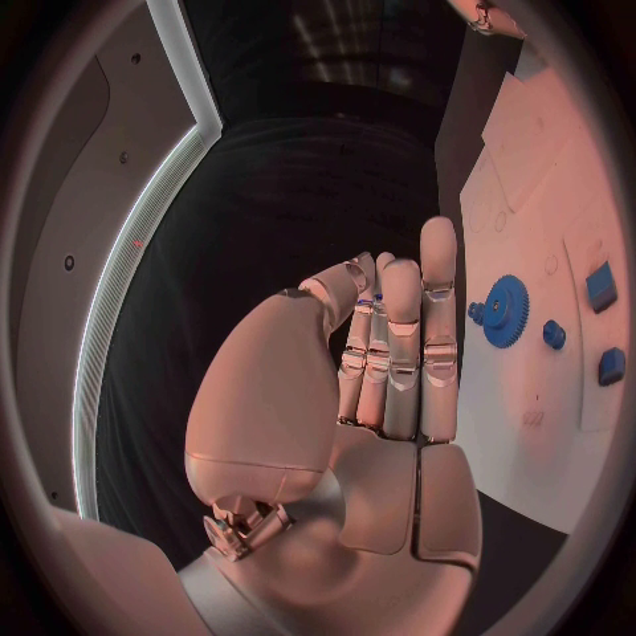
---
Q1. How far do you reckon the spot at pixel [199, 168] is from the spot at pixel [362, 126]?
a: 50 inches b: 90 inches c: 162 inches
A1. a

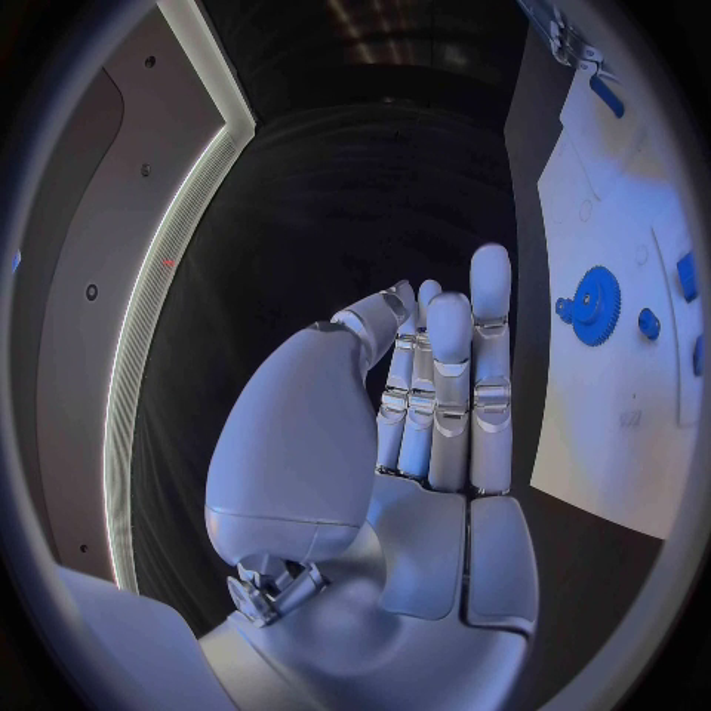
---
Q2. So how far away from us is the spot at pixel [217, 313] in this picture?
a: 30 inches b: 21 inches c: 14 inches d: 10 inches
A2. a

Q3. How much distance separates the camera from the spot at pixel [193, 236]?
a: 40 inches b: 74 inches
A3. a

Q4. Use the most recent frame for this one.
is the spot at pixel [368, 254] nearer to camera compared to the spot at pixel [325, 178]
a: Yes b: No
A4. a

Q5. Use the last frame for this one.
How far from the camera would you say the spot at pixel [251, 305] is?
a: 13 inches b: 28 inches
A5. b

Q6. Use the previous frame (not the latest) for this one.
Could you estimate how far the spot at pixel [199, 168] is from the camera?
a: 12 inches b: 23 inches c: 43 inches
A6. c

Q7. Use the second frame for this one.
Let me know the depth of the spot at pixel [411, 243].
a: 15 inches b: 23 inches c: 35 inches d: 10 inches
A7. b

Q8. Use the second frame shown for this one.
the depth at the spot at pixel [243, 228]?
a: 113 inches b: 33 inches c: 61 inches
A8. b

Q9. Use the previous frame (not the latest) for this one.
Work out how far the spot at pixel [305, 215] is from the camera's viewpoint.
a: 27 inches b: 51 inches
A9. a

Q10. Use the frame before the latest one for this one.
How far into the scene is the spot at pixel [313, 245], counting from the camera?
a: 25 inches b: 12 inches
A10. a

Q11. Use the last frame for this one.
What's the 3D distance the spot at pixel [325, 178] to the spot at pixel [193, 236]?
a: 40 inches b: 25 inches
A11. a

